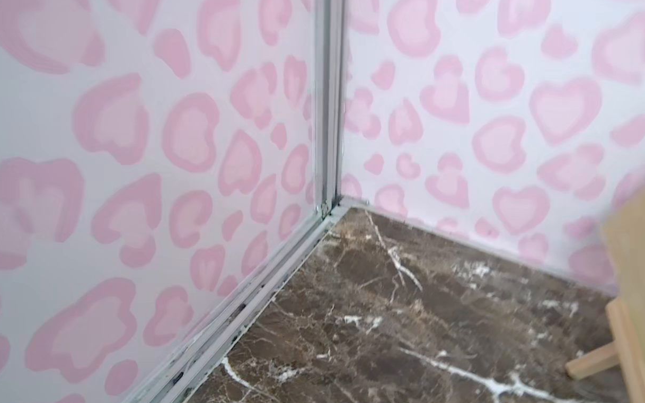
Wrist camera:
From this vantage point, how far off is point (181, 172)? It's about 36.4 cm away.
Which has the lower depth value, point (622, 342) or point (234, 14)? Should be point (622, 342).
Looking at this photo, what's the depth of point (241, 8)? That's 37.8 cm.
distance from camera to point (574, 254)? It's about 45.5 cm away.
From the camera, how far is point (321, 102)? Maybe 52.7 cm.
Distance of point (367, 380) from the lens? About 32.6 cm.
